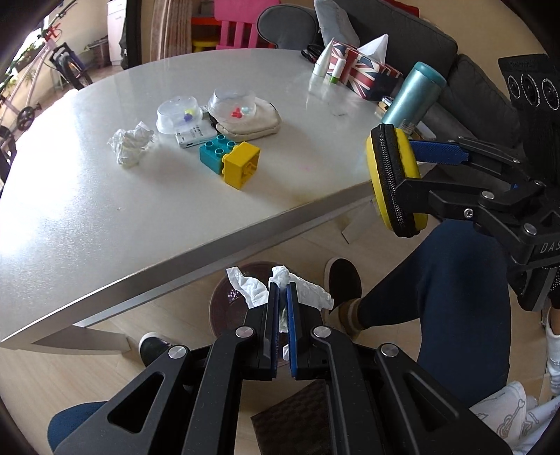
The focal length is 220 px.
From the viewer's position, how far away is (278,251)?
677mm

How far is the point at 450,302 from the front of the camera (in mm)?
191

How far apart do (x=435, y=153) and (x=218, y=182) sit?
197mm

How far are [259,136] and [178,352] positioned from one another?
235 millimetres

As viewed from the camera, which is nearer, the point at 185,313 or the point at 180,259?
the point at 180,259

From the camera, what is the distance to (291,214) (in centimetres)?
21.0

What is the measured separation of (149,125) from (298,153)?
203 millimetres

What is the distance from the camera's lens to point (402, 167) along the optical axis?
0.10 m

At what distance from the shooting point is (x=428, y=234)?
2.938 feet

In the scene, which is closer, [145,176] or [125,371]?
[145,176]

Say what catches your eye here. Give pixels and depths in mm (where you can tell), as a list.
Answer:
- round trash bin (224,308)
- white table (88,217)
- case (389,182): 100 mm
- yellow toy brick (231,159): 174 mm
- crumpled white tissue (308,291): 128 mm

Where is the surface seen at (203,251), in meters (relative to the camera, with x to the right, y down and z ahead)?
(-0.068, 0.012, 0.174)

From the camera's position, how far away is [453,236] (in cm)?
22.4

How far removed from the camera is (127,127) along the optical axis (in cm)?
20.9

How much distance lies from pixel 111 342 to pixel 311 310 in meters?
0.56

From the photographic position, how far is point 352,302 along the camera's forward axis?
51.1cm

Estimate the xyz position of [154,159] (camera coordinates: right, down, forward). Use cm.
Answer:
(-14.1, -8.6, 19.5)

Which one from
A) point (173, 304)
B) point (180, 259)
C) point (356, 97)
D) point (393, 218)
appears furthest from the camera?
point (173, 304)
